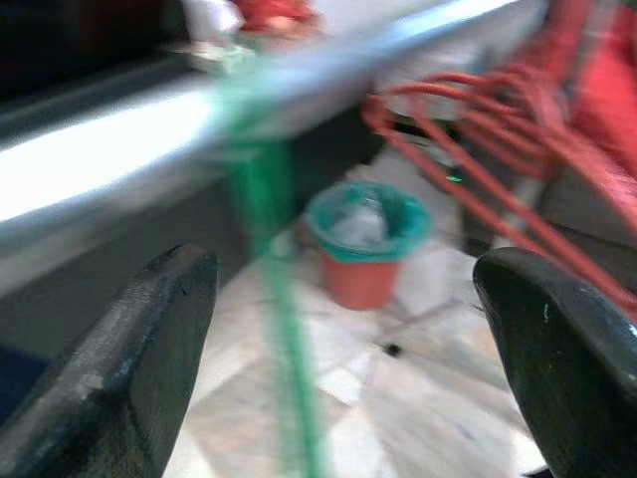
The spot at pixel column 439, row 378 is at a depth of 947 mm.
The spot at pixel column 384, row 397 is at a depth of 916 mm.
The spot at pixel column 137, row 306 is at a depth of 66 mm.
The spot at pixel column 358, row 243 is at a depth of 1004 mm.
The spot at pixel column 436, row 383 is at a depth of 939 mm.
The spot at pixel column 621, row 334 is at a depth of 61 mm.
